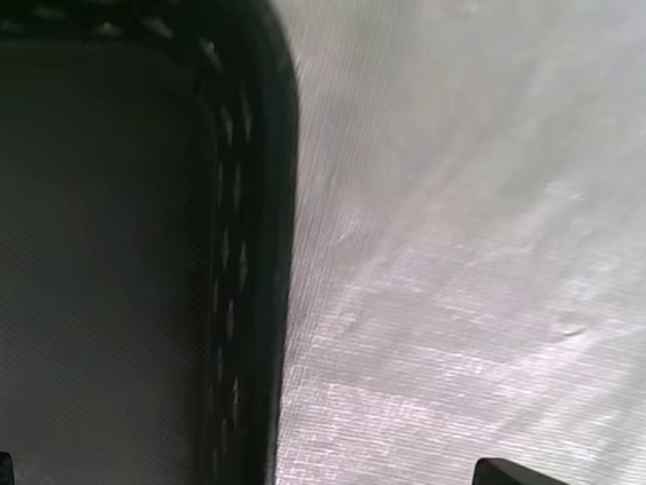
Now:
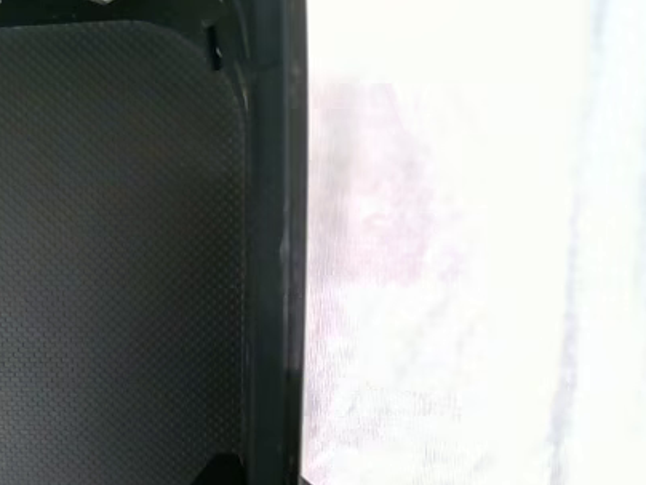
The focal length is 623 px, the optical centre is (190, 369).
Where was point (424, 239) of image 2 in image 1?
[539, 50]
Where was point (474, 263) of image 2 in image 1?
[606, 109]
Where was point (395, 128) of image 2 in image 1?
out of view
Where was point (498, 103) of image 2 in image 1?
out of view
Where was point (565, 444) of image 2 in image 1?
[637, 409]
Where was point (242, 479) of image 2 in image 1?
on the gripper
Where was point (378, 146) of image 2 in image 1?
out of view
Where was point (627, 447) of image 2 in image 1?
out of view
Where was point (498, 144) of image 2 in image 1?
out of view
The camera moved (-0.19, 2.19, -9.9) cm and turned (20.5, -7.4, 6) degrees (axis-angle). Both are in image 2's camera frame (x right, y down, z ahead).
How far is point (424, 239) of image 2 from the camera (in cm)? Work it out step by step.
In image 1: (539, 50)
Lens distortion: small
With the camera's turn undone = (539, 50) rotated by (-20.5, 7.4, -6) degrees = (579, 247)
Parallax in x = 579 - 424 = 155 px
Pixels from centre = 579 - 190 = 389 px
Depth = (focal length * move right - pixels from centre * move ahead) / parallax = (623 * (-0.19) - 389 * (-9.9)) / 155 = (-118.37 - (-3851.1)) / 155 = 3732.73 / 155 = 24.1 cm
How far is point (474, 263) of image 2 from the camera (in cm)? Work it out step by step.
In image 1: (606, 109)
Lens distortion: too large to triangulate
Depth ≈ 23.7 cm
